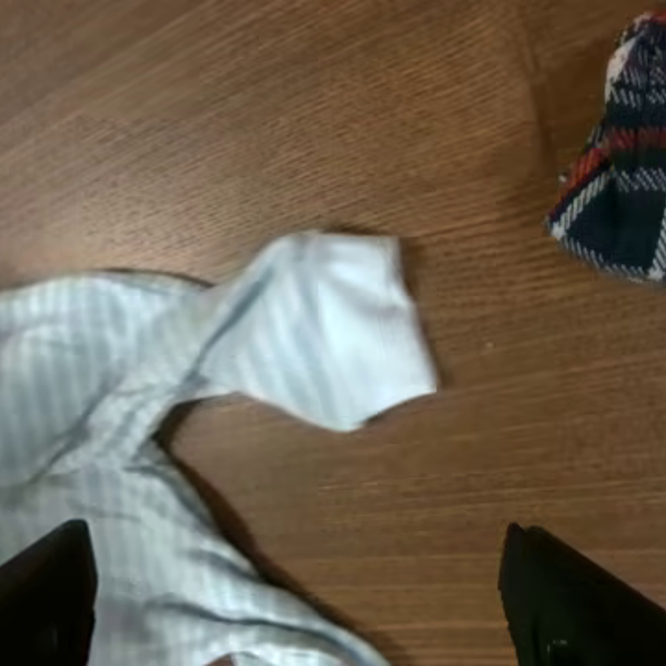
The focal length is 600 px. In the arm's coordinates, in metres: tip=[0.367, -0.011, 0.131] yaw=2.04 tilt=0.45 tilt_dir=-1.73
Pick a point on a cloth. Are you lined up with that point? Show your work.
Cloth: at (69, 357)
Where the gripper would land: (450, 365)
Offset right in the image ≈ -0.179 m
Offset up in the image ≈ -0.012 m
Image right, in the arm's axes = (cos(yaw), sin(yaw)) = (cos(2.04), sin(2.04)) = (-0.452, 0.892)
Image up, in the arm's axes = (-sin(yaw), cos(yaw)) = (-0.892, -0.452)
Move = offset right × image right + offset up × image up = -0.179 × (-0.452, 0.892) + (-0.012) × (-0.892, -0.452) = (0.092, -0.154) m
Target = tip + move = (0.367, -0.011) + (0.092, -0.154) = (0.459, -0.165) m
Length of the move = √(0.092² + (-0.154)²) = 0.179 m
Lined up (within 0.02 m)? 0.179 ≥ 0.02, so no
